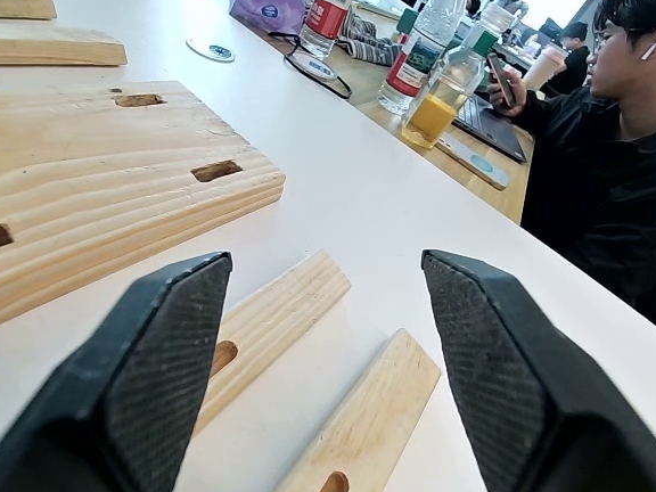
Seen from the camera, pixel [283, 276] lies at a depth of 20.2 centimeters.
A straight line from pixel [324, 283] to pixel [509, 227] would be 34.0 centimeters long.
The z-distance from the camera to pixel [324, 283] is 21.4 centimeters.
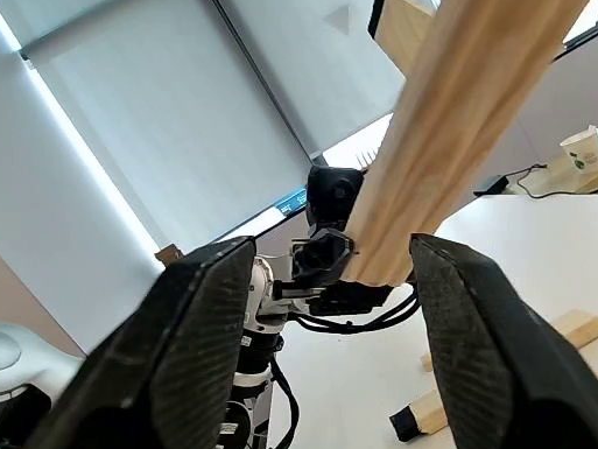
Seen from the camera, pixel [310, 245] lies at a depth of 22.4 centimeters.
A straight line from pixel [310, 245] to pixel [262, 351] would be 17.1 centimeters long.
The z-distance from the camera to pixel [220, 393] is 7.9 centimeters.
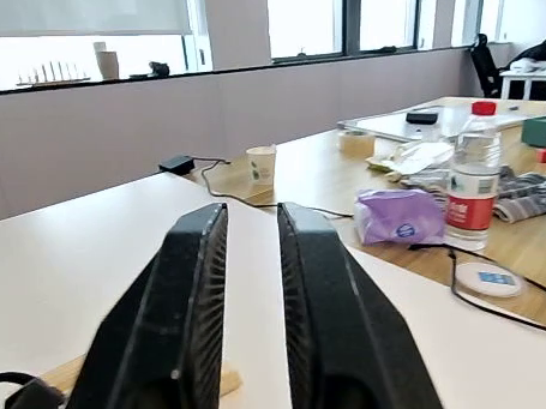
Seen from the camera, pixel [421, 203] lies at a depth of 58.2 centimeters.
A straight line from pixel [479, 245] to pixel [365, 226] would be 16.8 centimeters long.
The z-distance from the camera to pixel [453, 311] is 43.3 centimeters.
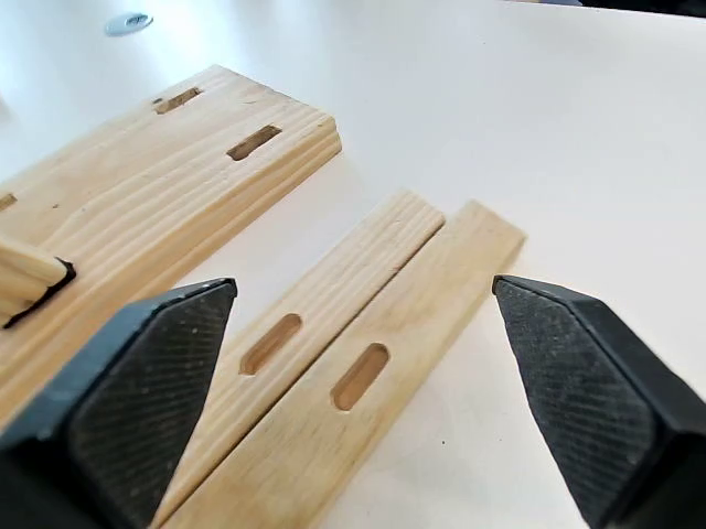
Seen from the camera, pixel [195, 23] lies at a depth of 38.5 centimeters.
A straight line from pixel [575, 304] to pixel [319, 490] would be 9.8 centimeters long.
The z-distance from the camera to pixel [319, 490] is 11.2 centimeters.
